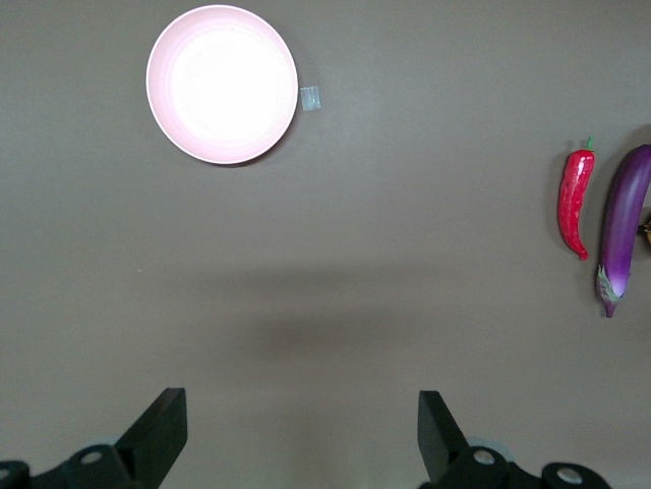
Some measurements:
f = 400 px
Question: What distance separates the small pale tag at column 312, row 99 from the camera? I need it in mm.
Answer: 540 millimetres

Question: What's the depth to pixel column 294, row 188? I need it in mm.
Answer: 560 millimetres

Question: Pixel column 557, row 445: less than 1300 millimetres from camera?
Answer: yes

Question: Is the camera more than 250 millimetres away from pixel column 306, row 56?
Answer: yes

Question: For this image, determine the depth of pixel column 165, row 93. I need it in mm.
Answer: 520 millimetres

